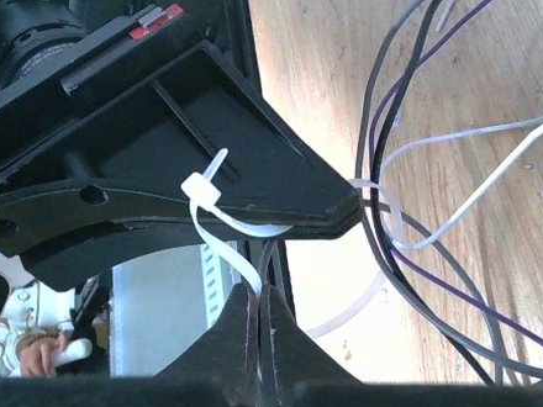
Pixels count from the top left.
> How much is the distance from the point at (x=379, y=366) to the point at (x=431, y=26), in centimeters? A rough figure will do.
~16 cm.
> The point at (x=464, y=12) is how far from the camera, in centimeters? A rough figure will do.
~21 cm.
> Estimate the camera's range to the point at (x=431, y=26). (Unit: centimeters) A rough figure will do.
~22 cm.
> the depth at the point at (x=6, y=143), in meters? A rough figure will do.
~0.17 m.
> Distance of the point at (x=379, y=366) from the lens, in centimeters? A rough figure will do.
~23 cm.
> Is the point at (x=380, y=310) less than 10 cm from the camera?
No.
